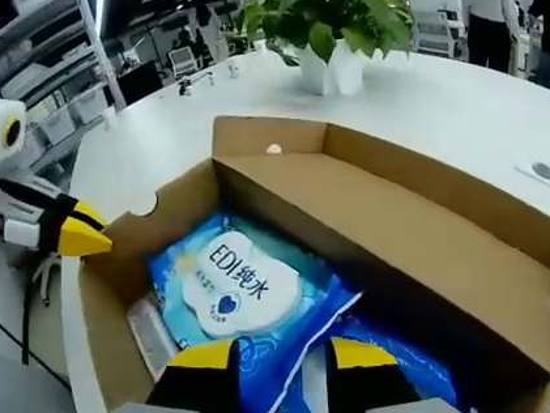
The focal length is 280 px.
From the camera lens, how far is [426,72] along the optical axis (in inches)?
24.18

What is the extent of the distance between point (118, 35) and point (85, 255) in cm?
667.1

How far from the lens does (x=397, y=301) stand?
0.402 ft

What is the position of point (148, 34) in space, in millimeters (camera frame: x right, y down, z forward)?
(-2839, -3888, 4826)

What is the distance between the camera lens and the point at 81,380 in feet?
0.599

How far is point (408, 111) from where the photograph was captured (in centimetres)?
43.4

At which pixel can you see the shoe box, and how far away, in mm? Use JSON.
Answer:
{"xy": [476, 238], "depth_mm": 172}

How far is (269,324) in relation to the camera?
0.155m

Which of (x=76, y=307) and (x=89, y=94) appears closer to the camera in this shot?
(x=76, y=307)

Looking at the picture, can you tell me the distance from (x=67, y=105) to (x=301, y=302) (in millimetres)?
2310

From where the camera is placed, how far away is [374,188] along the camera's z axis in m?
0.236

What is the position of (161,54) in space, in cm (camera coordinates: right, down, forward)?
(-254.5, -344.1, 512.8)

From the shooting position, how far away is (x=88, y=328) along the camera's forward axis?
130 millimetres

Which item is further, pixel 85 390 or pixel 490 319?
pixel 85 390

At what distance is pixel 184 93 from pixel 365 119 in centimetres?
81.4

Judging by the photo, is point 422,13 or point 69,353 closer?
point 69,353

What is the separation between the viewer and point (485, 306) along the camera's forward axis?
0.302ft

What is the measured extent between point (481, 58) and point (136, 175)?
2.507 meters
